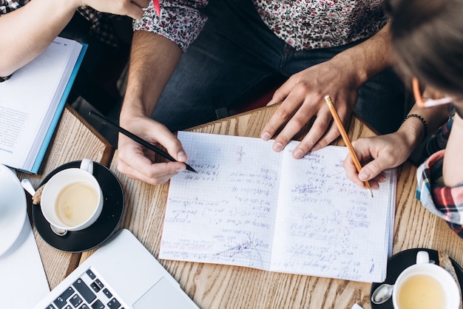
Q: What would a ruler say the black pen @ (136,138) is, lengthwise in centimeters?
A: About 17.9 cm
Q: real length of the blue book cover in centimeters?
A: About 21.5 cm
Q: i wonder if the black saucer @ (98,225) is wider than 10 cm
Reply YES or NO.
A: YES
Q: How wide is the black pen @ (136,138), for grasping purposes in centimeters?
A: About 0.7 cm
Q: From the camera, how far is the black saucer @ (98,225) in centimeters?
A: About 90.8 cm
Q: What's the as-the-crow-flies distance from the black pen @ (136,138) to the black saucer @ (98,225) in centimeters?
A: About 14.1 cm
